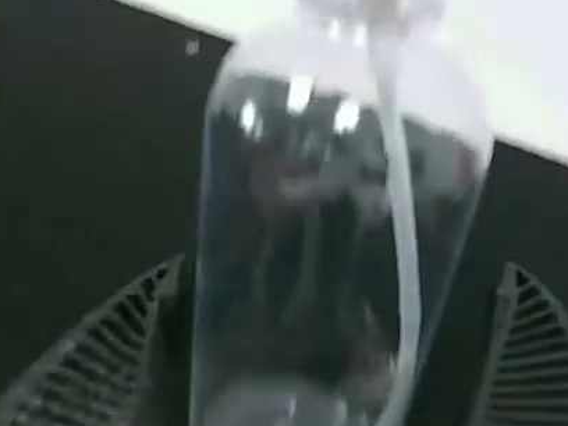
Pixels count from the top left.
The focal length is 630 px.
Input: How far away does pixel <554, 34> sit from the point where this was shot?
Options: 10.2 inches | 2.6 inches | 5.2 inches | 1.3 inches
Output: 10.2 inches
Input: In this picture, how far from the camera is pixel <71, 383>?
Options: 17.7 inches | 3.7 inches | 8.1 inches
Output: 3.7 inches
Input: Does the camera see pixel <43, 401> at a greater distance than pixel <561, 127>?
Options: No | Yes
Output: No
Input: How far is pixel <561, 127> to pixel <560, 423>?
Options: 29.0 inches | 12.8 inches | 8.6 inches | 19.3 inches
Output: 8.6 inches
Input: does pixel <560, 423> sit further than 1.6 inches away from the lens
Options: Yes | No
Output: Yes
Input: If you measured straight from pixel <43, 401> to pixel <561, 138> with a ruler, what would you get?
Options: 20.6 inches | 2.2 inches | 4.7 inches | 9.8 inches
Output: 9.8 inches
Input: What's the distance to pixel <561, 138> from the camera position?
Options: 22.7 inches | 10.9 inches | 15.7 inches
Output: 10.9 inches
